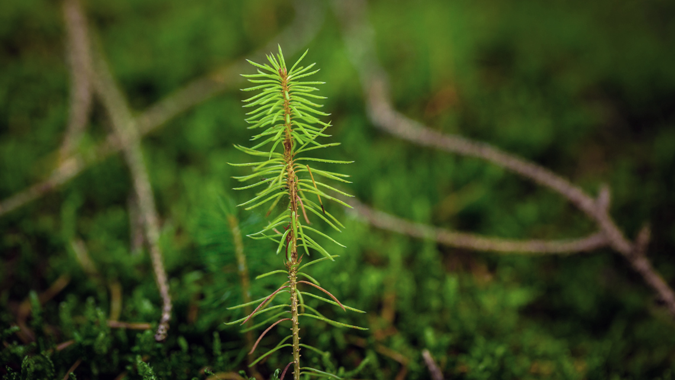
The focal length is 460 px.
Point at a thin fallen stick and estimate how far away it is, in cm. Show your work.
Position in the image: (137, 176)
Edge pixels: (99, 48), (165, 336)
Apparent span = √((165 - 99)² + (336 - 48)²) = 295 px
Physical span ≈ 9.8 cm
Distance from the camera = focal length × physical span / apparent span = 460 × 9.8 / 295 = 15.3 cm
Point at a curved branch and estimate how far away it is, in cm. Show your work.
Position in the image: (476, 239)
Edge pixels: (355, 211), (606, 245)
Apparent span = √((606 - 355)² + (245 - 211)²) = 253 px
Physical span ≈ 7.8 cm
Distance from the camera = focal length × physical span / apparent span = 460 × 7.8 / 253 = 14.2 cm
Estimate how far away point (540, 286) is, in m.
0.145
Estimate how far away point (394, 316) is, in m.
0.130
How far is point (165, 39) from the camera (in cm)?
21.5
